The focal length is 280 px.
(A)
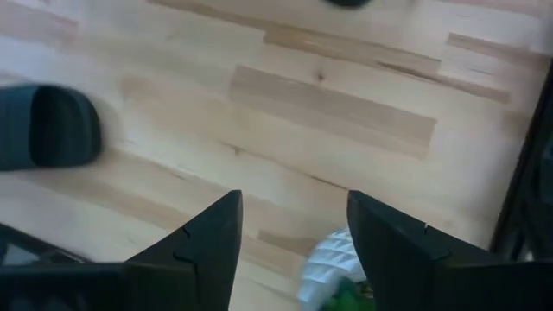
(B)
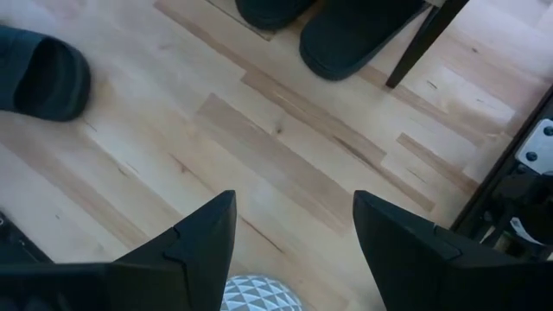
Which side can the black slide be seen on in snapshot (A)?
Left.
